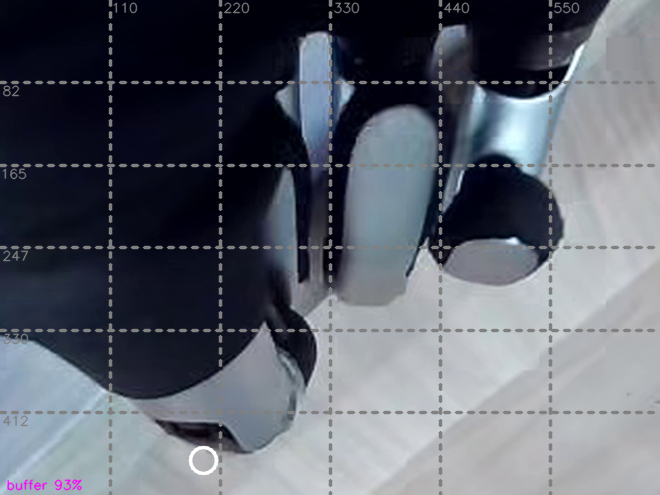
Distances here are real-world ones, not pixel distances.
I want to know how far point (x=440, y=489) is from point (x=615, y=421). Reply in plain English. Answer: The straight-line distance between point (x=440, y=489) and point (x=615, y=421) is 11.7cm.
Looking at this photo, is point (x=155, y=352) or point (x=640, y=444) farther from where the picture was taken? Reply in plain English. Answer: Checking point (x=155, y=352) against point (x=640, y=444), the farther from the camera turns out to be point (x=640, y=444).
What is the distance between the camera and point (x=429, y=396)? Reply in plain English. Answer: The distance from the camera to point (x=429, y=396) is 44.3cm.
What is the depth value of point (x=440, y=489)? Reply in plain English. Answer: The distance between the lens and point (x=440, y=489) is 42.1cm.
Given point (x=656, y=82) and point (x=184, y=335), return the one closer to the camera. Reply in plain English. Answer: Comparing point (x=656, y=82) with point (x=184, y=335), the nearer to the camera is point (x=184, y=335).
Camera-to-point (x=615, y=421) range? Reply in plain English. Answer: Measured from the camera, point (x=615, y=421) is 38.4cm away.
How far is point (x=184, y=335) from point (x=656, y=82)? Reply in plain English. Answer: Point (x=184, y=335) and point (x=656, y=82) sit about 40.5cm from each other.
